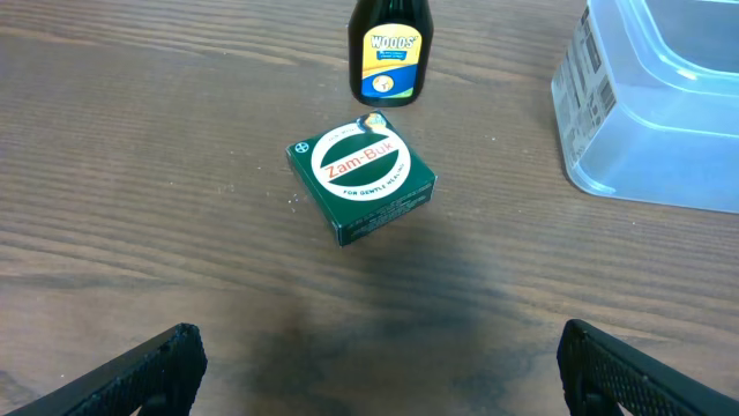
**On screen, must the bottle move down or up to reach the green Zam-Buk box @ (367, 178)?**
Down.

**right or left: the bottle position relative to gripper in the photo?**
Right.

